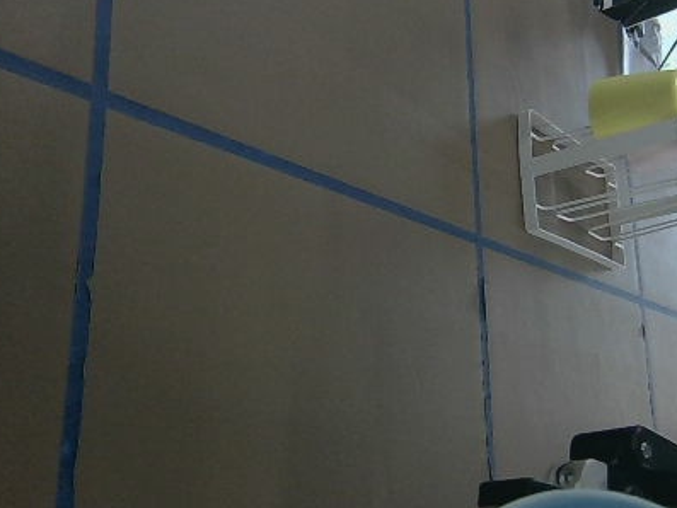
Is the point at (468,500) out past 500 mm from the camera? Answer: yes
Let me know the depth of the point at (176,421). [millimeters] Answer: 432 mm
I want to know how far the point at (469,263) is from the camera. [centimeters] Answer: 70.0 cm
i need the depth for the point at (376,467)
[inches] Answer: 21.8 in
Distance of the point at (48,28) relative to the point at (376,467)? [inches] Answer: 13.7 in
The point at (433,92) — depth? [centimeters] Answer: 70.4 cm
